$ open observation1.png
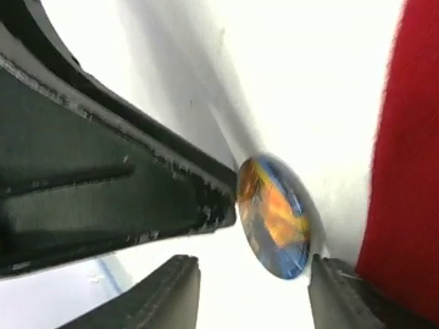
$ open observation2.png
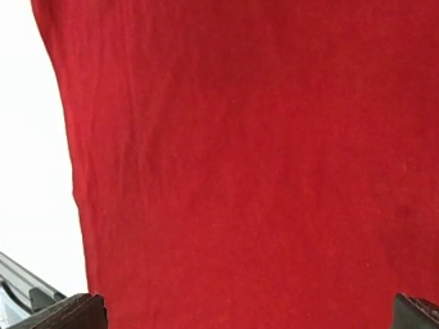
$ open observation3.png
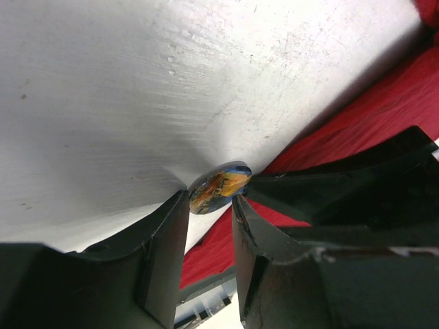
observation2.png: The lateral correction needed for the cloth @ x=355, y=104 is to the right.
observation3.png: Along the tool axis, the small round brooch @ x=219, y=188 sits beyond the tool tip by one centimetre.
